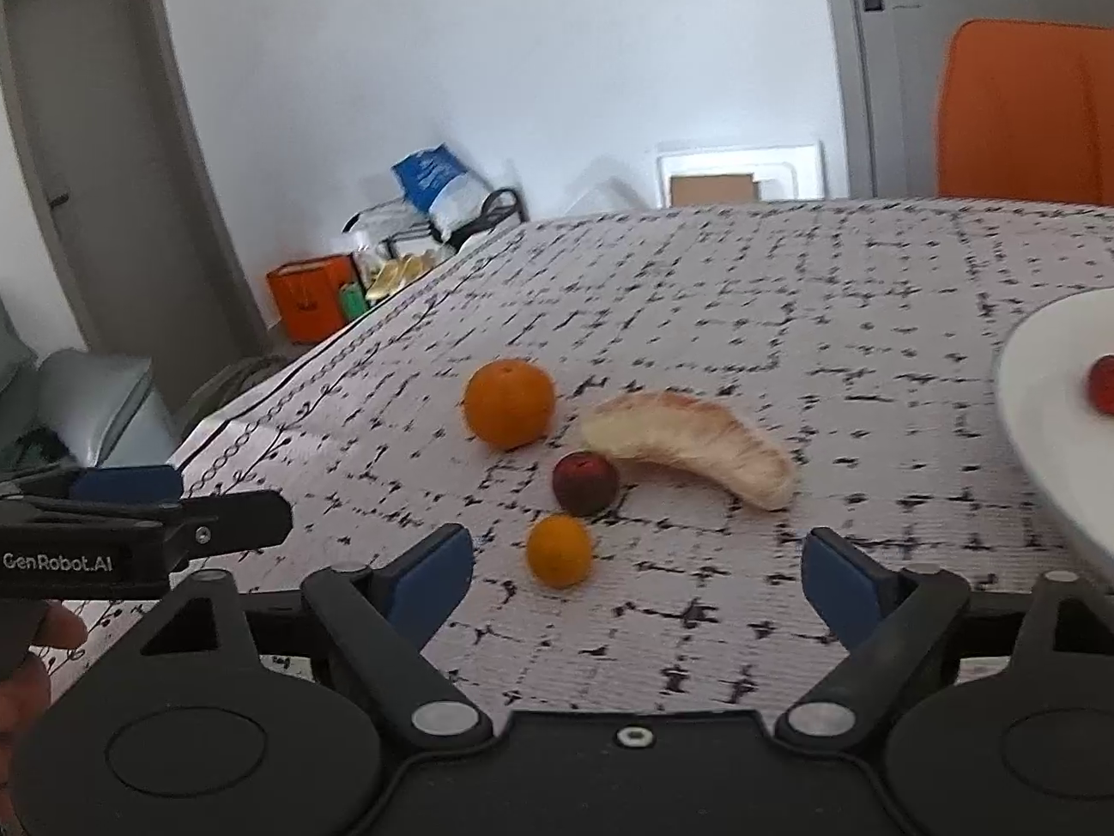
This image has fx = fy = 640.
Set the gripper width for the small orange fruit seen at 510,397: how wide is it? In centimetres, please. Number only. 4.2
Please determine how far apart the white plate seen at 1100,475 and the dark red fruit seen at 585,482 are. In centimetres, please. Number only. 19.5
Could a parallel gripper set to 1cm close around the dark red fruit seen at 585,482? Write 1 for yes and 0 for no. 0
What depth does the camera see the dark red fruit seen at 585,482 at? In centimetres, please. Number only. 23.5
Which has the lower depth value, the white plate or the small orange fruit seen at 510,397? white plate
